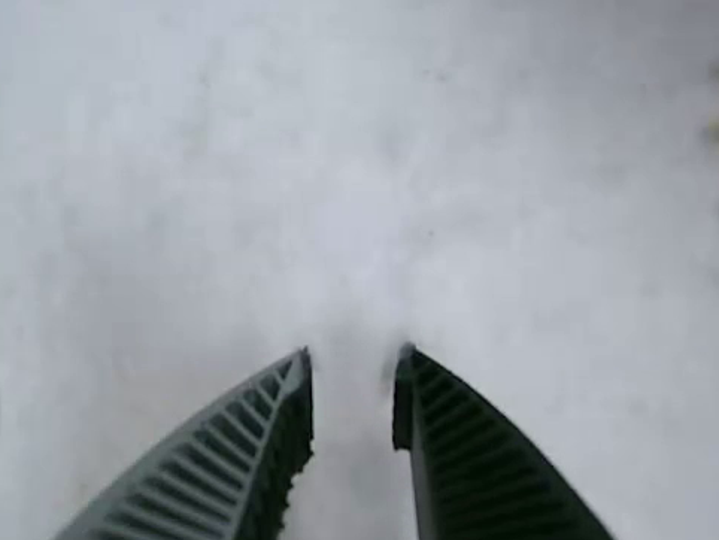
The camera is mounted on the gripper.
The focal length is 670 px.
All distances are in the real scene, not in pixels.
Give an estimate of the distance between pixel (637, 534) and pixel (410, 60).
109 millimeters

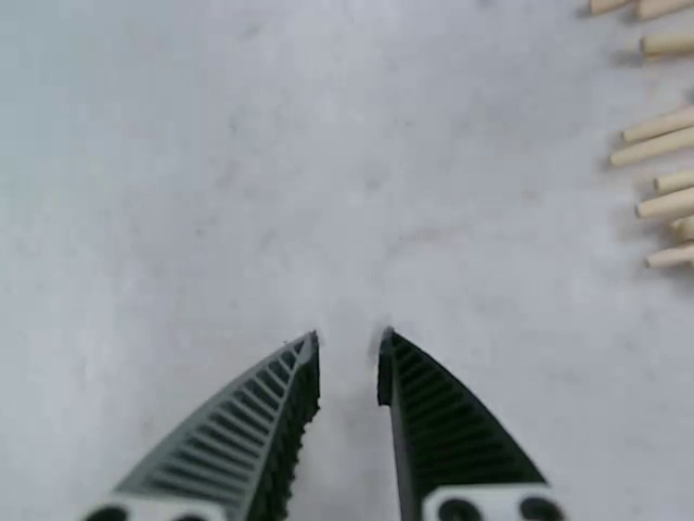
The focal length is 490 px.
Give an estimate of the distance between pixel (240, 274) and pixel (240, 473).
86 millimeters

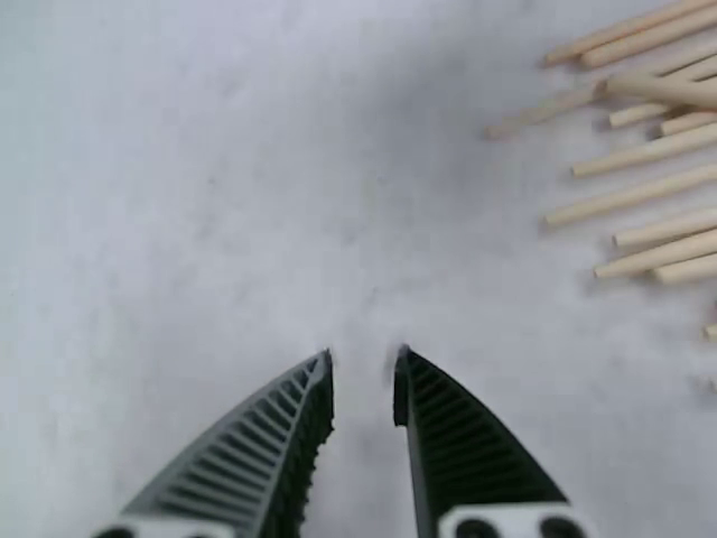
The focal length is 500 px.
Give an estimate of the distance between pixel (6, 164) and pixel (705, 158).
287 millimeters

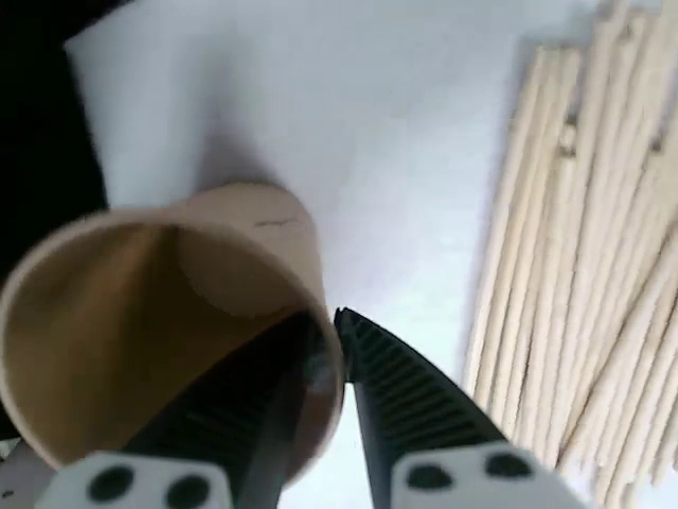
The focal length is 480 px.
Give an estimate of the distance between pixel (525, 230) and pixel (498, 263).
16 millimeters

